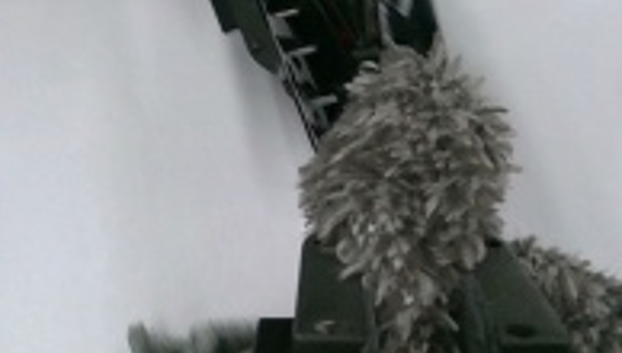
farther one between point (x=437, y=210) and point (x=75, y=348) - Point (x=75, y=348).
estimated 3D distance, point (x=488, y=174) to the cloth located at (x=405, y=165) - 12 mm.
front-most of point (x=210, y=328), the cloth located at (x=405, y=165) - The cloth located at (x=405, y=165).
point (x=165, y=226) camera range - 247 mm.
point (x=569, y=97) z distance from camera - 266 mm.
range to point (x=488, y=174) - 98 mm.
